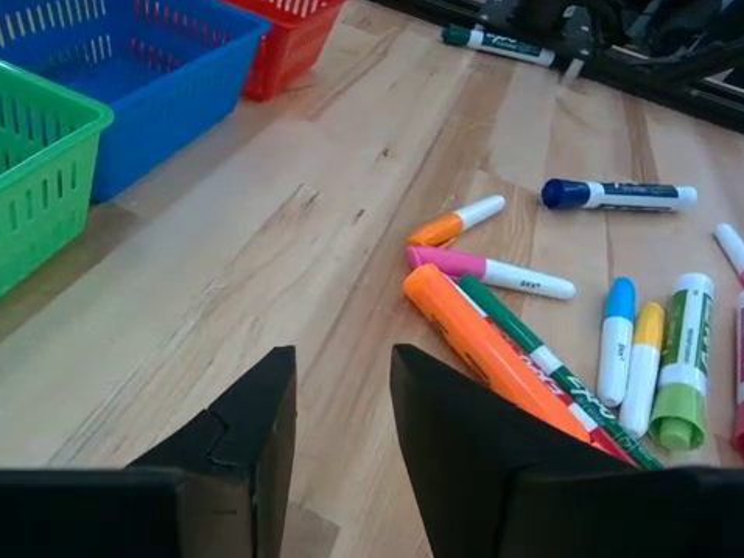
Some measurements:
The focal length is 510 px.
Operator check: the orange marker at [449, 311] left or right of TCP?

Right

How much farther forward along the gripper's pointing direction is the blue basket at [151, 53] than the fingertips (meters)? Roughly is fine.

About 0.26 m

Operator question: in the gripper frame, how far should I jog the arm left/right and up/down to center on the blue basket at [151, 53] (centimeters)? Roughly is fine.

Left: 11 cm; up: 8 cm

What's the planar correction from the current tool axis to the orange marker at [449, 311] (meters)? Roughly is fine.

Right: 0.05 m; down: 0.03 m

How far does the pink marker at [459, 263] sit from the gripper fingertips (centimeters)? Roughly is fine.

About 15 cm

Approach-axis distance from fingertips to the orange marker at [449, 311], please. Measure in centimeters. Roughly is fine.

About 10 cm

